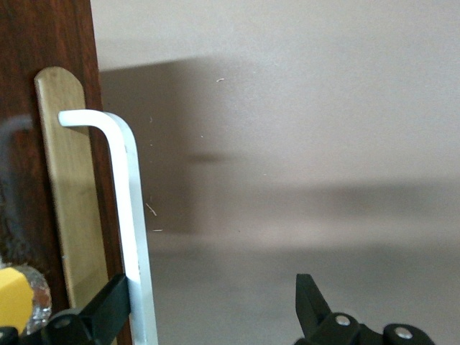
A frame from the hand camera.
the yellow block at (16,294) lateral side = left
